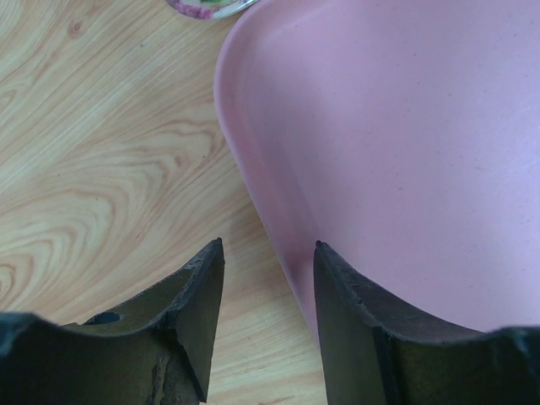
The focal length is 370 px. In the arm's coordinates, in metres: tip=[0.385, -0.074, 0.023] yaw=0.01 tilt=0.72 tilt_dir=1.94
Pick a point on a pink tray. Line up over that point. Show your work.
Pink tray: pixel (421, 114)
Where the gripper would land: (271, 246)
Error right in the image ≈ 0.054 m
Error up in the image ≈ 0.053 m
Image right, in the arm's axes = (cos(yaw), sin(yaw)) = (cos(0.01), sin(0.01)) = (1.000, 0.010)
Image up, in the arm's axes = (-sin(yaw), cos(yaw)) = (-0.010, 1.000)
Move = error right · image right + error up · image up = 0.054 · (1.000, 0.010) + 0.053 · (-0.010, 1.000) = (0.053, 0.054) m
New position = tip + move = (0.385, -0.074) + (0.053, 0.054) = (0.438, -0.020) m
Length of the move = √(0.053² + 0.054²) = 0.076 m
Lined up already (within 0.02 m)? 0.076 ≥ 0.02, so no
